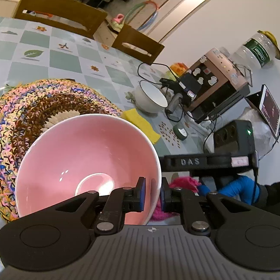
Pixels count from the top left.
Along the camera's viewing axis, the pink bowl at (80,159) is 16.7 cm out.
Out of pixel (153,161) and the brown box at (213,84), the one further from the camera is the brown box at (213,84).
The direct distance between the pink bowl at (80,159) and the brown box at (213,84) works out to 67.3 cm.
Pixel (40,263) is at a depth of 3.4 cm.
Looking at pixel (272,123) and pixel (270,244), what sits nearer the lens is pixel (270,244).
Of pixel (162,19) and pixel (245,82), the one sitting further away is pixel (162,19).
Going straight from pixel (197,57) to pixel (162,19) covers 177.7 cm.
